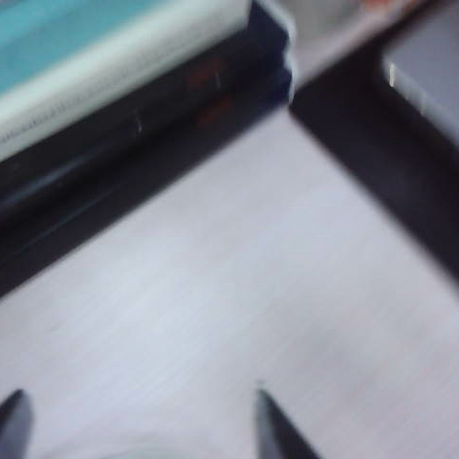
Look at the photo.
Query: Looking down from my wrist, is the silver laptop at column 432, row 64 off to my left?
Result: no
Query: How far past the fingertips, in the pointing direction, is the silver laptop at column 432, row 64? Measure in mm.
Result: 221
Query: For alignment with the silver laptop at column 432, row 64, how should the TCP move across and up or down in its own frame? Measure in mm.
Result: right 161, up 39
